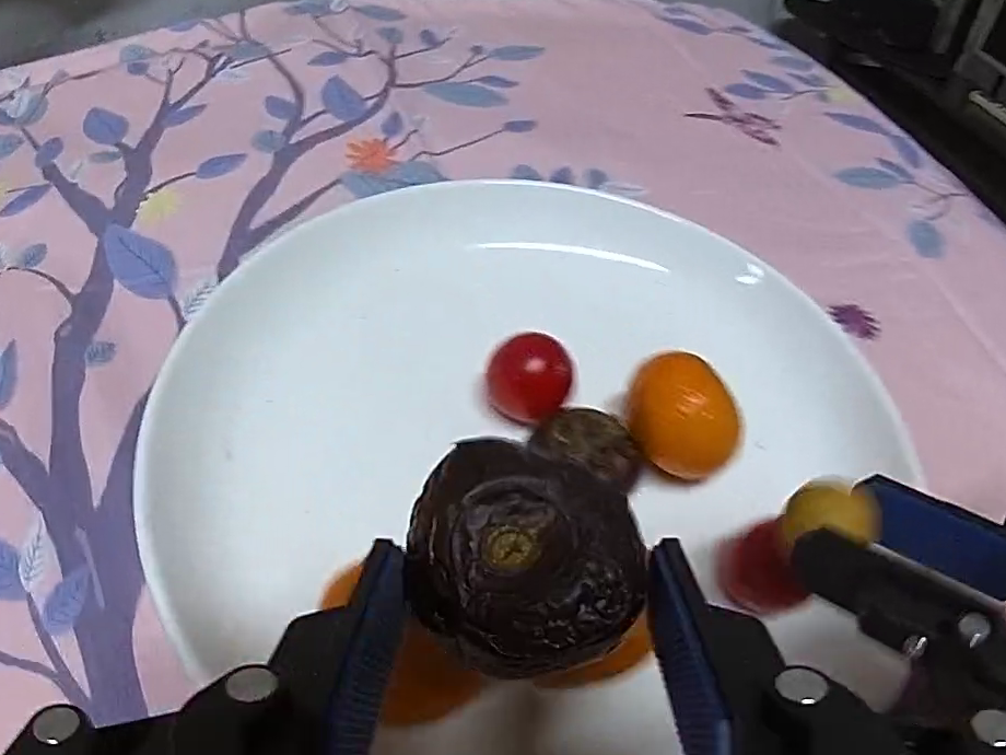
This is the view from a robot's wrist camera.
Which direction, left or right as seen by the camera, moves the small yellow fruit seen at 845,510 horizontally farther from the dark wrinkled fruit seen at 523,549?
right

Pulling the small yellow fruit seen at 845,510 to centre it in the picture: is the leading edge its right or left side?
left

